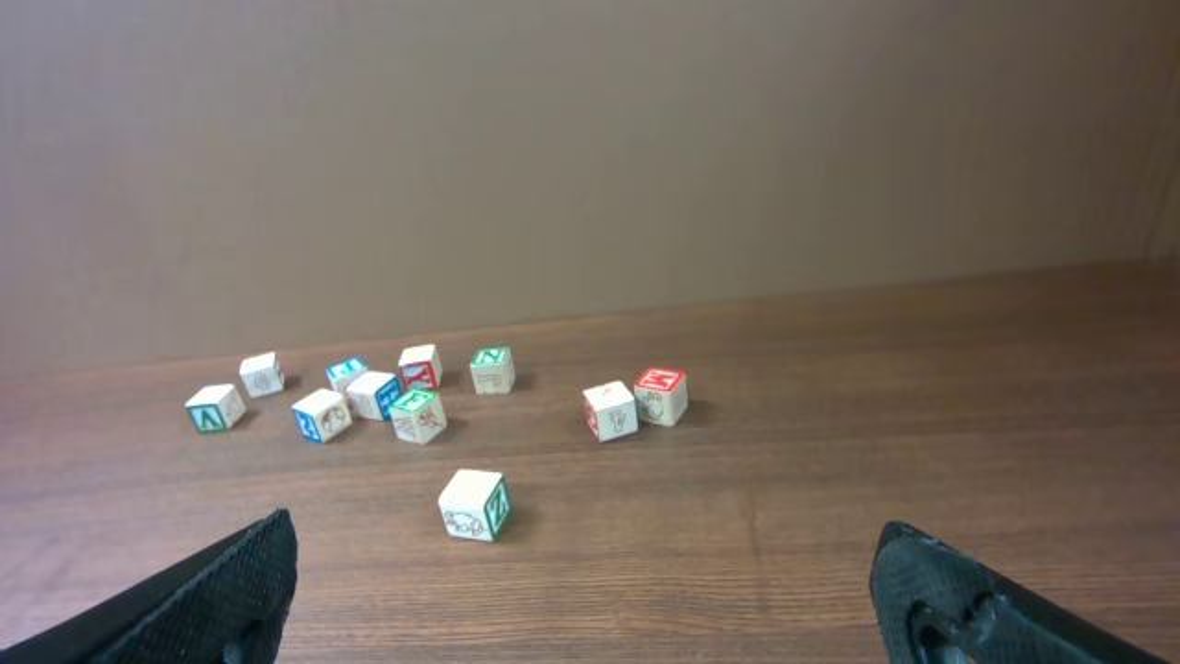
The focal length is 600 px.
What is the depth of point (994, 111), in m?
0.54
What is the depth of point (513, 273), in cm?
62.2
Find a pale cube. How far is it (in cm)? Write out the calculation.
Location: (419, 417)
Edge pixels: (391, 416), (445, 416)
Size in pixels = 445 - 391 = 54 px
Real size: about 4.0 cm
Depth = focal length * real size / size in pixels = 600 * 4.0 / 54 = 44.4 cm
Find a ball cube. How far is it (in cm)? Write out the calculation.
Location: (321, 408)
Edge pixels: (301, 428), (345, 402)
Size in pixels = sqrt((345 - 301)^2 + (428 - 402)^2) = 51 px
Real size: about 3.9 cm
Depth = focal length * real size / size in pixels = 600 * 3.9 / 51 = 45.9 cm
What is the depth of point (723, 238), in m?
0.60
